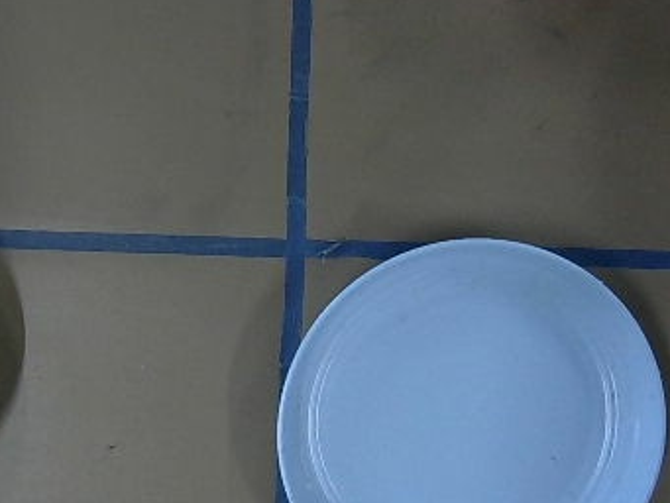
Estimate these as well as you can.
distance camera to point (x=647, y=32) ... 49 cm
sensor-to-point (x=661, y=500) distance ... 51 cm
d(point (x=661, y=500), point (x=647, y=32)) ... 25 cm
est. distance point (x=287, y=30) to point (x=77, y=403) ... 23 cm
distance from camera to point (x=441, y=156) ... 49 cm
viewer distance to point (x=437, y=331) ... 49 cm
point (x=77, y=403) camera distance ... 48 cm
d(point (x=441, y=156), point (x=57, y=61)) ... 20 cm
